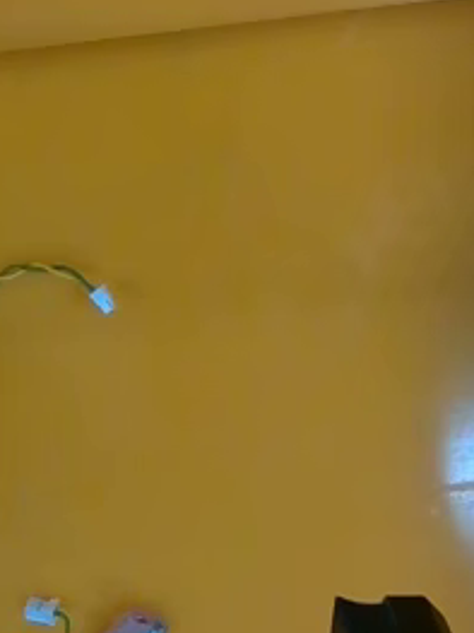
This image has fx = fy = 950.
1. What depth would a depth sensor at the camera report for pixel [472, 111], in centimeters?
21.6
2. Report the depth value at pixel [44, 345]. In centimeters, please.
23.1
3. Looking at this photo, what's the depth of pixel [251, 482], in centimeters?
25.7
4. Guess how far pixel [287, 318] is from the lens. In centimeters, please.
23.5
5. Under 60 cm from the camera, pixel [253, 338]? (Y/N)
Y
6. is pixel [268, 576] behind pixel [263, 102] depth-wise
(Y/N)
Y
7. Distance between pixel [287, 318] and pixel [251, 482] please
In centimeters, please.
4.8
